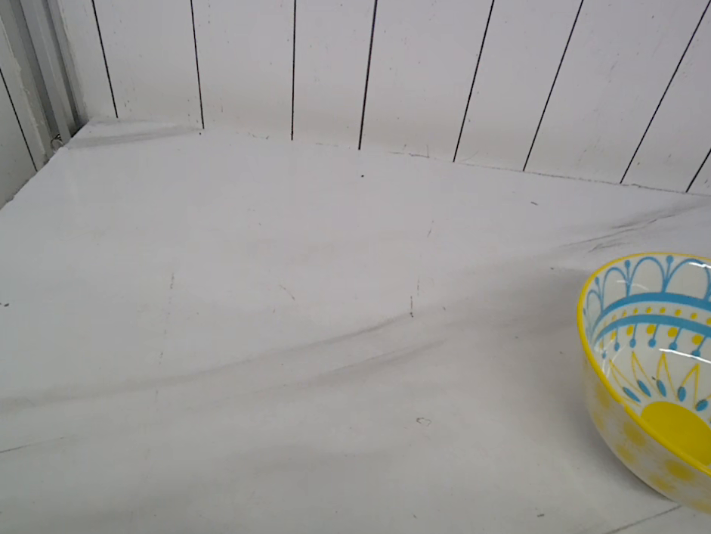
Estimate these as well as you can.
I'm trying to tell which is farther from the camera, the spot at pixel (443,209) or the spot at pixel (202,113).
The spot at pixel (202,113).
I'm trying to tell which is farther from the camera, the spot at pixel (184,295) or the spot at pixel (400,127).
The spot at pixel (400,127).
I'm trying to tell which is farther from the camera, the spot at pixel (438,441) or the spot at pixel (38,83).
The spot at pixel (38,83).
